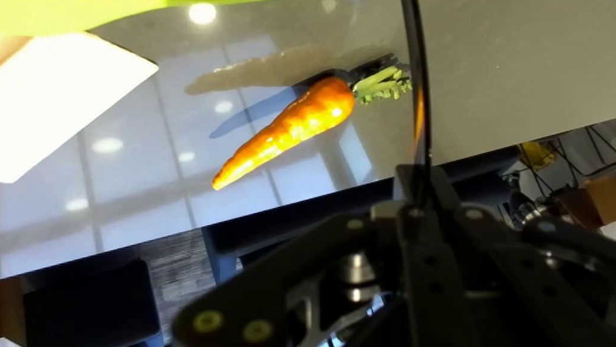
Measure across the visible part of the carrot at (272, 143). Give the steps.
Actual size ≈ 14.1 cm
Endpoints: (213, 188), (348, 87)
Size in the image = √((348 - 213)² + (188 - 87)²) = 169 px
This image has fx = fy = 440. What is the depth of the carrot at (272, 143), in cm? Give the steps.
Distance = focal length · actual size / size in the image = 440 · 14.1 / 169 = 36.7 cm
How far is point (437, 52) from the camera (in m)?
0.425
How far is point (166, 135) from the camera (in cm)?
36.6
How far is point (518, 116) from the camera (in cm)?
69.0
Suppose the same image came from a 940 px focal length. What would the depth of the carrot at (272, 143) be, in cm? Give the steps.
Distance = focal length · actual size / size in the image = 940 · 14.1 / 169 = 78.4 cm
